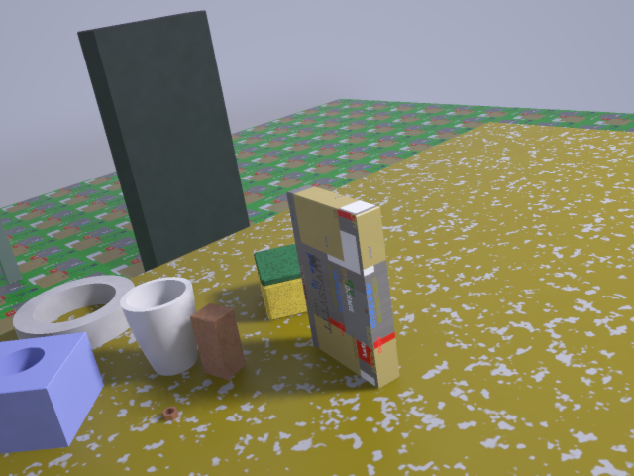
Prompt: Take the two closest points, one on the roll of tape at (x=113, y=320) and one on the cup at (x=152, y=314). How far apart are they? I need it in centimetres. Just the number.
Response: 6.3

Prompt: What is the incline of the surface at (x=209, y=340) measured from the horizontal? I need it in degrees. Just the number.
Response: 90

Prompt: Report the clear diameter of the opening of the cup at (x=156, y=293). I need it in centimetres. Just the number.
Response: 4.6

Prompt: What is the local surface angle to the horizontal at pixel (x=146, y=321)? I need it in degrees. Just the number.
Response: 85

